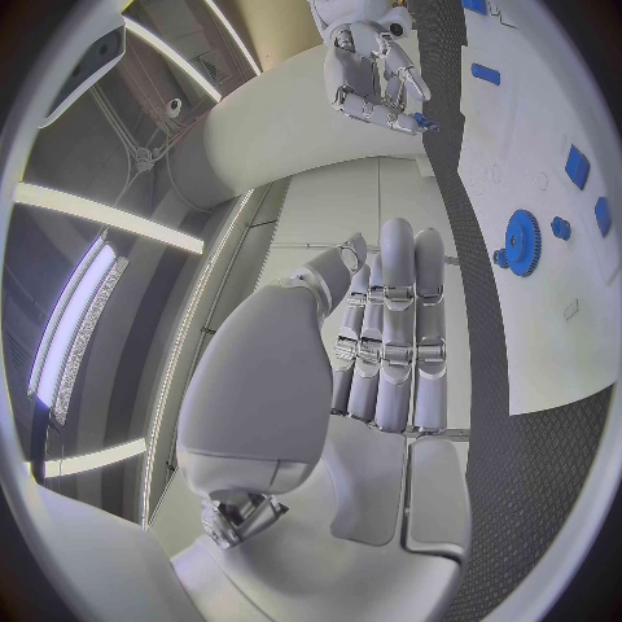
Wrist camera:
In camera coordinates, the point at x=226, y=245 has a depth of 1.671 meters.
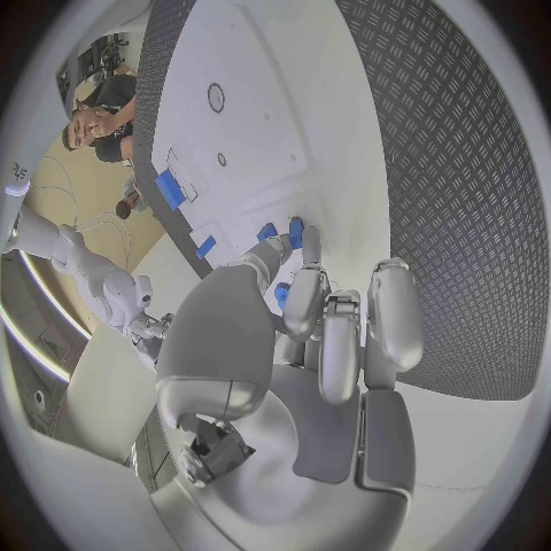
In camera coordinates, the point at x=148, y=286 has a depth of 0.272 meters.
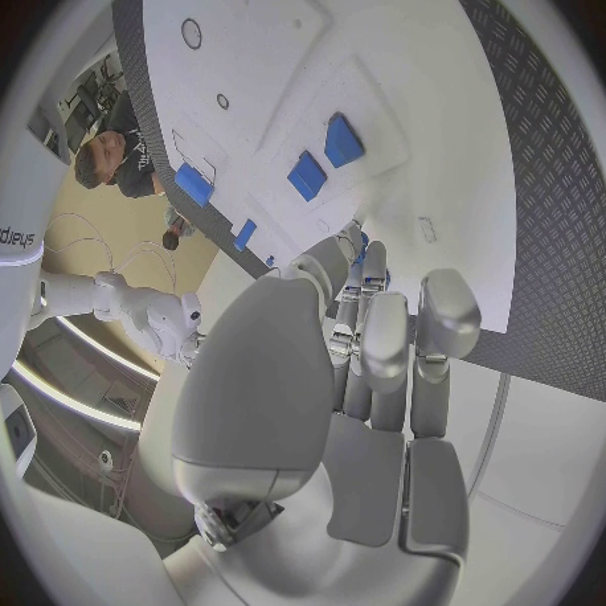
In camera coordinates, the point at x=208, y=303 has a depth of 1.595 meters.
